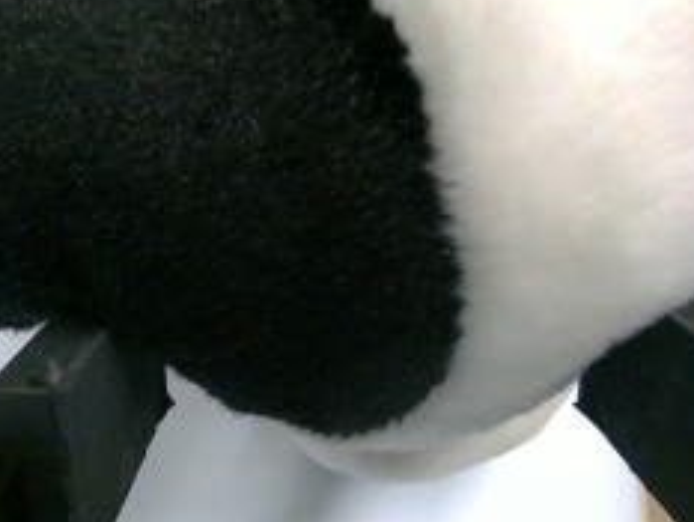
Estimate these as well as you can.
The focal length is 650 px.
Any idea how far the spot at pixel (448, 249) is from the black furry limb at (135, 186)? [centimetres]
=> around 4.0 centimetres
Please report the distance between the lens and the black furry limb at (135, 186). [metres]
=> around 0.079 metres
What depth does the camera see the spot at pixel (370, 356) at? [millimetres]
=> around 89 millimetres
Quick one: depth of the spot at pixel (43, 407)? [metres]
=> around 0.067 metres
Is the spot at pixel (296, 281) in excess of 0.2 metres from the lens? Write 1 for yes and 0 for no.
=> 0
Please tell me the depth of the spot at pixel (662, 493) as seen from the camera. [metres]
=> around 0.087 metres
